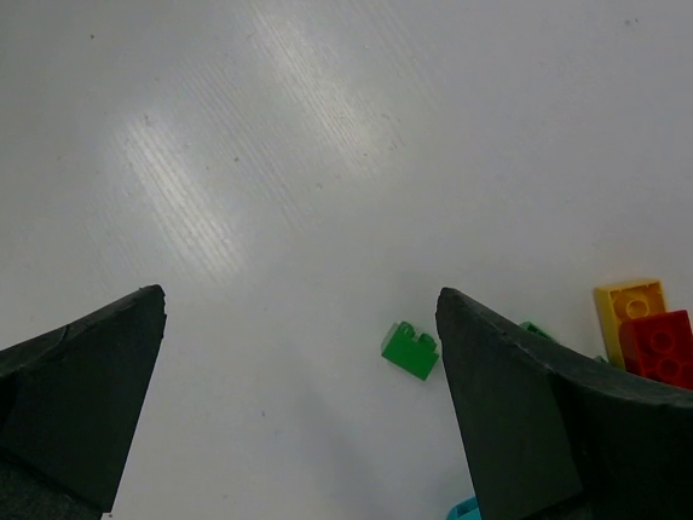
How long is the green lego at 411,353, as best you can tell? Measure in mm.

33 mm, roughly.

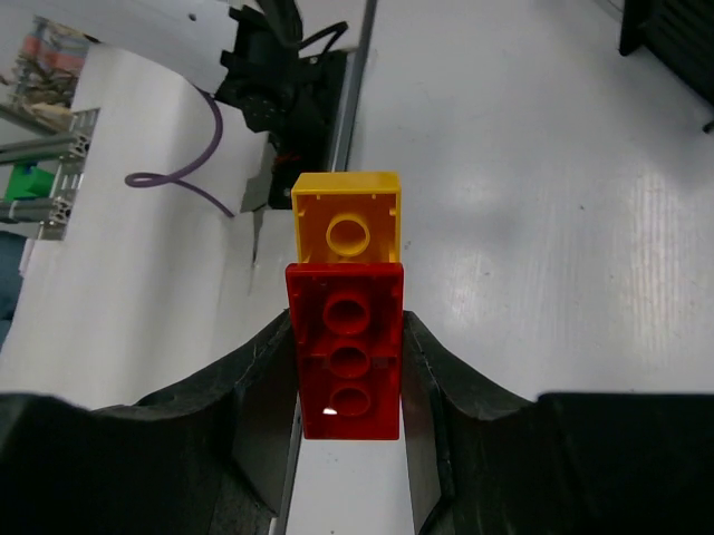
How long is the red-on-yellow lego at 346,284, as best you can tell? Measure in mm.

85 mm, roughly.

